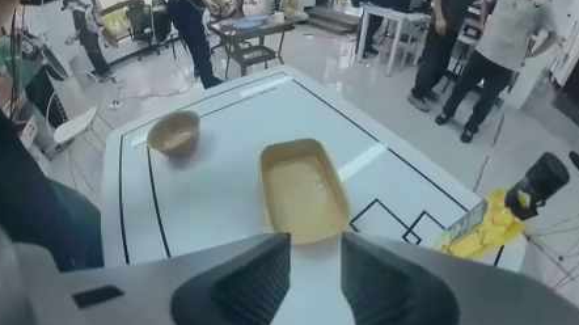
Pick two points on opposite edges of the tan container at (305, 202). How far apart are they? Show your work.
Real size ~ 16.9 cm
Edges: (289, 141), (315, 242)
Size in the image = sqrt((315 - 289)**2 + (242 - 141)**2) = 104 px
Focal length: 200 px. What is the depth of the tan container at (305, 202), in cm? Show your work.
Depth = focal length * real size / size in the image = 200 * 16.9 / 104 = 32.5 cm
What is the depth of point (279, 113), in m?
0.464
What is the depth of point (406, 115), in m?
1.791
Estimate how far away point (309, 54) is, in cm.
273.9
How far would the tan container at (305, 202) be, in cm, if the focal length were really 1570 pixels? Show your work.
Depth = focal length * real size / size in the image = 1570 * 16.9 / 104 = 255.1 cm
